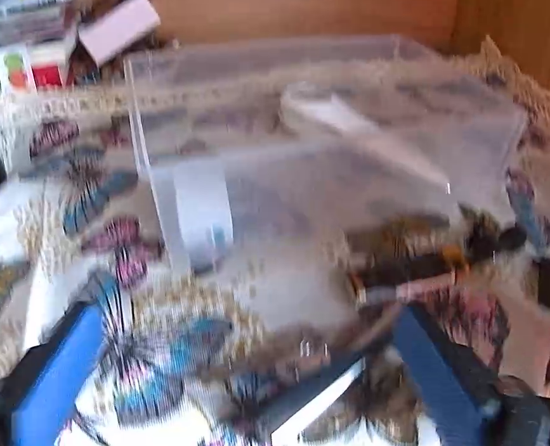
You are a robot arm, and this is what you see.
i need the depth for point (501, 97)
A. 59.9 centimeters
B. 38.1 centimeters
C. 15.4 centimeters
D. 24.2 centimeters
D
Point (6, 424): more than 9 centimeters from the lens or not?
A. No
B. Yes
A
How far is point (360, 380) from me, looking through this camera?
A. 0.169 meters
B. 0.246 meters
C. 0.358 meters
A
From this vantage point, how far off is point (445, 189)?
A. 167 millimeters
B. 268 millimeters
B
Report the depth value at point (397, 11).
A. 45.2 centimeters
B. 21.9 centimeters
A
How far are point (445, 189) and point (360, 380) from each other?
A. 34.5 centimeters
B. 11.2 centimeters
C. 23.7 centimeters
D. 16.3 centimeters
D
